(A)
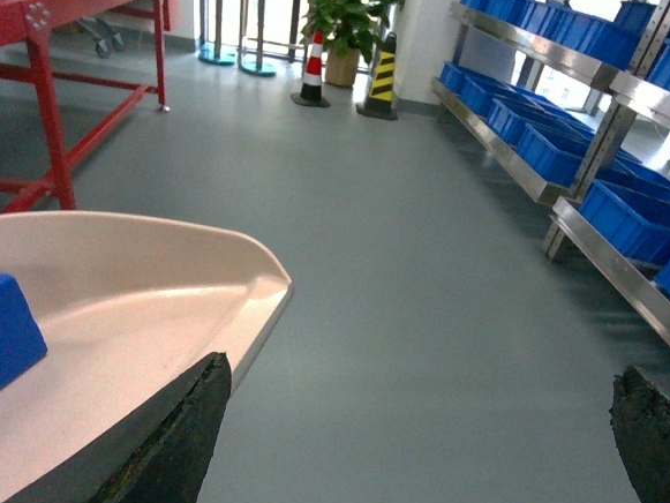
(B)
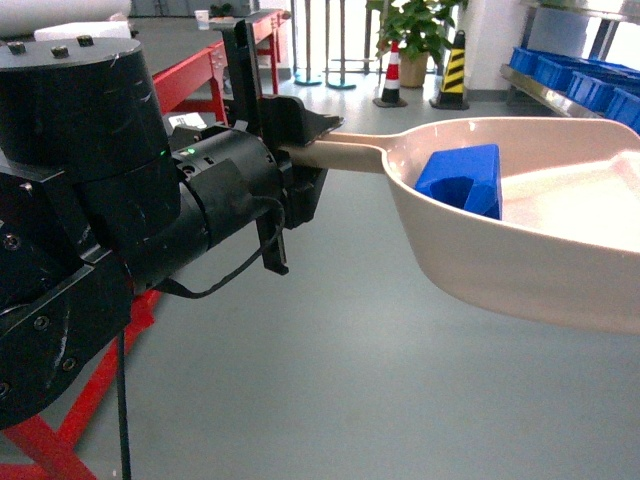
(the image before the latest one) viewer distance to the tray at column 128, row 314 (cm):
26
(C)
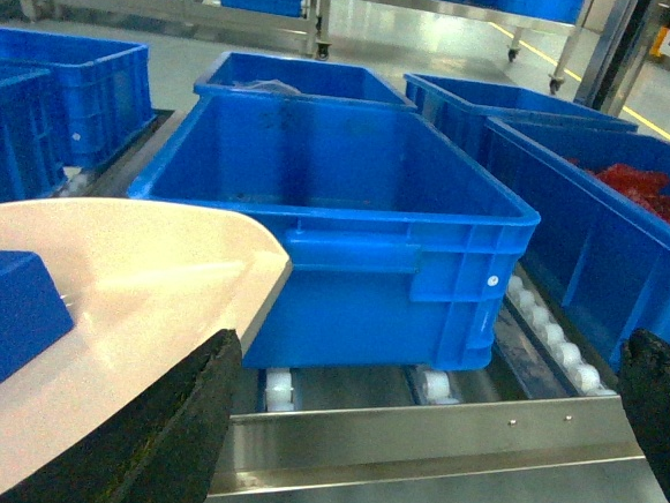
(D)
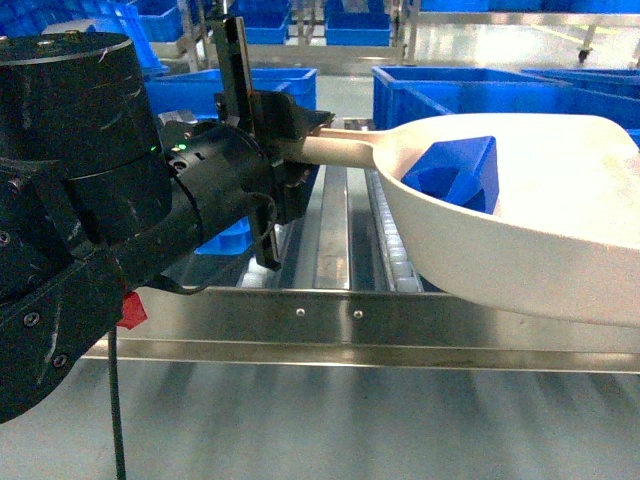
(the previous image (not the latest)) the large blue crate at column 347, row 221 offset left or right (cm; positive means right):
-3
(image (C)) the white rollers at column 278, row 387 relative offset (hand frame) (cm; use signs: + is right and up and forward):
(-10, -23, +21)
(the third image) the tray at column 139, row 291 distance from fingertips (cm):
23
